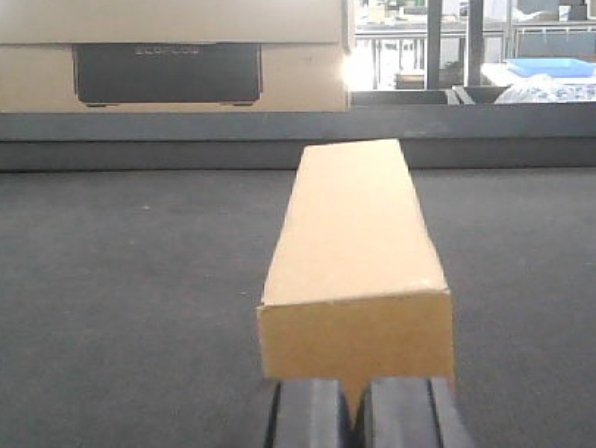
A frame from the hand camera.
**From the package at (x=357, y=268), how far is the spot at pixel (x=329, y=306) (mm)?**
24 millimeters

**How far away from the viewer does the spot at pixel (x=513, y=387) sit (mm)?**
433 millimeters

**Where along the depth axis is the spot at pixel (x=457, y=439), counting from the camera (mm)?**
94 millimeters

